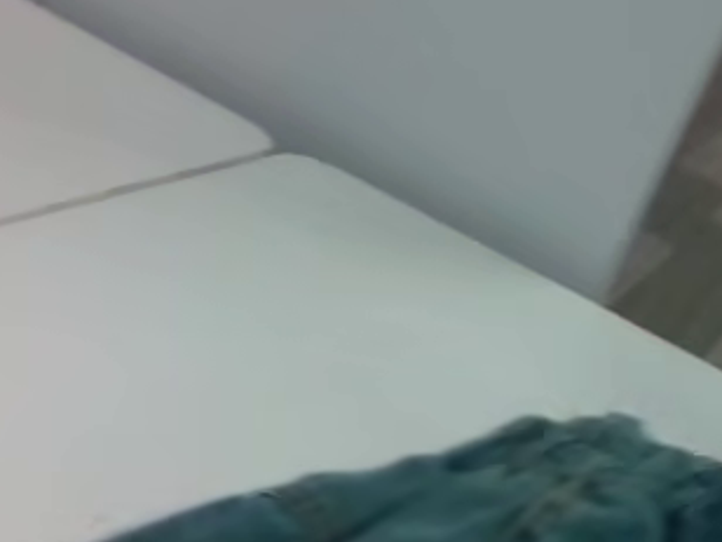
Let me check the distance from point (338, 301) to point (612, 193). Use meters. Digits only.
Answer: 0.206
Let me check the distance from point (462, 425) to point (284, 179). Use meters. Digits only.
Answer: 0.236
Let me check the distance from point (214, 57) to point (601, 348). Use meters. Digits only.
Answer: 0.307
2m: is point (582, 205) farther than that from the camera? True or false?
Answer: False
